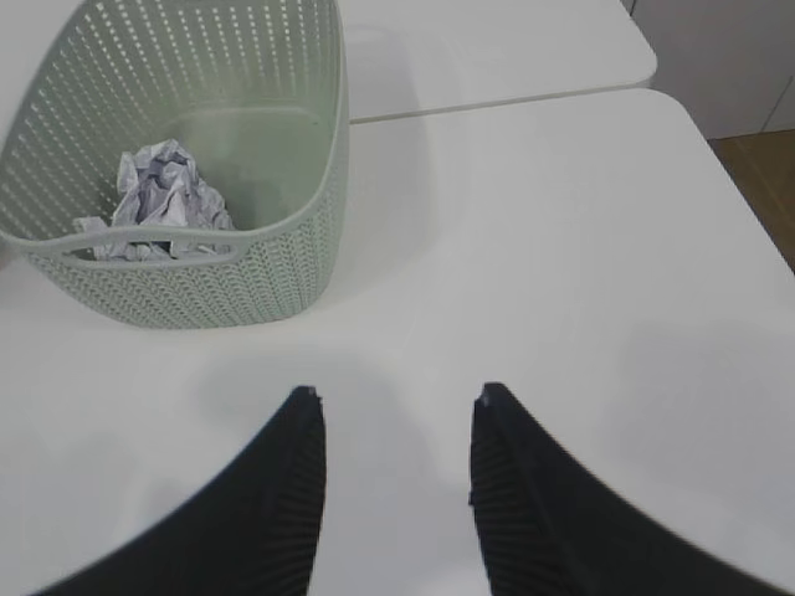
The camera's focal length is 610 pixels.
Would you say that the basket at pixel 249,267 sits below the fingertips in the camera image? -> no
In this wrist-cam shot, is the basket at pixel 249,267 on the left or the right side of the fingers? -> left
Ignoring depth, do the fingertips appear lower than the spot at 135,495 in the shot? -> no
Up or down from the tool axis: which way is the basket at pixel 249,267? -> down
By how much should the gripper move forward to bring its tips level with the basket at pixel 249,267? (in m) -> approx. 0.143 meters
